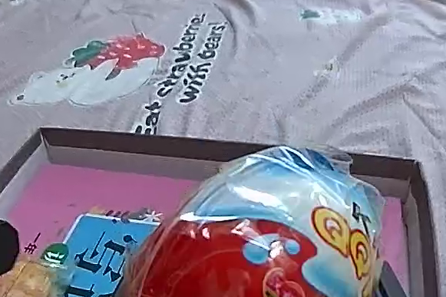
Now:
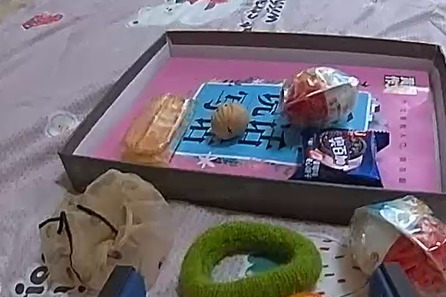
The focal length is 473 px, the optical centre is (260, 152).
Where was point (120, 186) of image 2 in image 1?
out of view
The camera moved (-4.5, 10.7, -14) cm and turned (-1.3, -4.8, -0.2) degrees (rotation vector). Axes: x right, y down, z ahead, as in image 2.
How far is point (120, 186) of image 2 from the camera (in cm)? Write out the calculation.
In image 1: out of view, so can't triangulate
Depth by eye ≈ 28.6 cm
